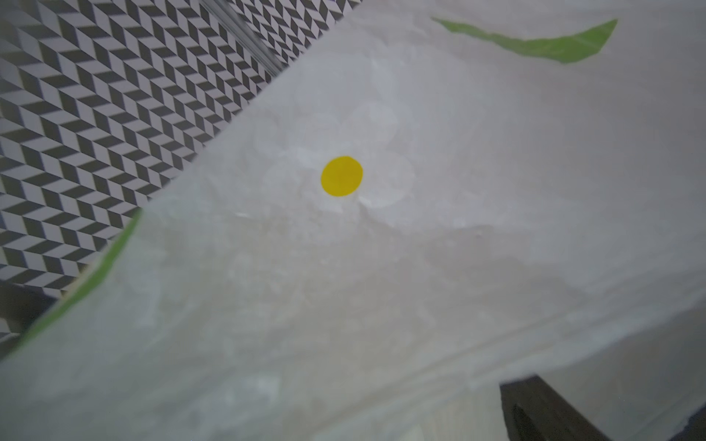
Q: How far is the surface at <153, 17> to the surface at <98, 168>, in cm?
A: 31.3 cm
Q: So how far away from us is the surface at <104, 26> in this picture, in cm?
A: 46.5 cm
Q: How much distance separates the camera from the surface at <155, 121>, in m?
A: 0.545 m
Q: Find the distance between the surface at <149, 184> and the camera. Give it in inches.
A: 21.8 in
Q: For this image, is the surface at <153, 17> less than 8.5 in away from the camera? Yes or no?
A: no
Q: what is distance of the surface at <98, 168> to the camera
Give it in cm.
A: 49.0 cm
